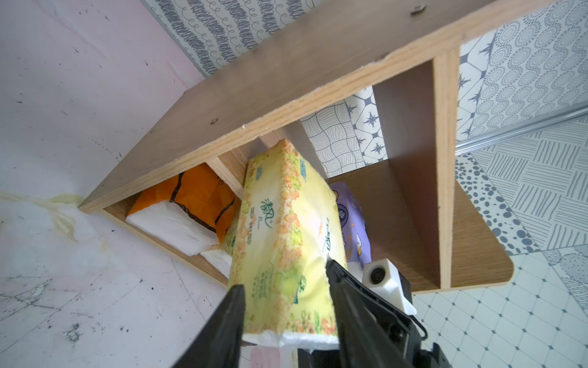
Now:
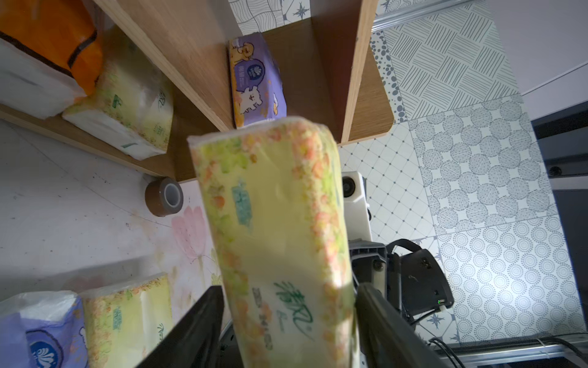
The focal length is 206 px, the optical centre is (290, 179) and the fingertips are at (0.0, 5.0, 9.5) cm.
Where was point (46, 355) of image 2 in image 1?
out of view
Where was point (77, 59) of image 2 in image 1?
[220, 218]
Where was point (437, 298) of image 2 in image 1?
out of view
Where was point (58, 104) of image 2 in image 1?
[201, 247]
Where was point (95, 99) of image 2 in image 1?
[222, 242]
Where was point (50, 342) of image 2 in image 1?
out of view
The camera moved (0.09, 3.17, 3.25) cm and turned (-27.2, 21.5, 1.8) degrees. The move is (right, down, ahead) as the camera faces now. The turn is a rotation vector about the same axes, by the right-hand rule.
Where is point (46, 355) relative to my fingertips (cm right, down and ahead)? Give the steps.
Same point in image 1: out of view, so can't triangulate
Depth ≈ 15.3 cm
Right of the camera ≈ -18.2 cm
Down from the camera ≈ 12.3 cm
Offset = (right, down, depth) - fingertips = (-18.2, 12.3, 15.3) - (0.0, 5.0, 9.5) = (-18.2, 7.3, 5.8) cm
Would closing now pinch that exact spot? no
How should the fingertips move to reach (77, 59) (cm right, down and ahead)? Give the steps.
Same point in image 1: (220, 218)
Lens distortion: small, but non-square pixels can throw off triangulation
Depth ≈ 17.6 cm
Right of the camera ≈ -18.2 cm
Down from the camera ≈ -9.6 cm
Offset = (right, down, depth) - fingertips = (-18.2, -9.6, 17.6) - (0.0, 5.0, 9.5) = (-18.2, -14.6, 8.1) cm
Would closing now pinch that exact spot? no
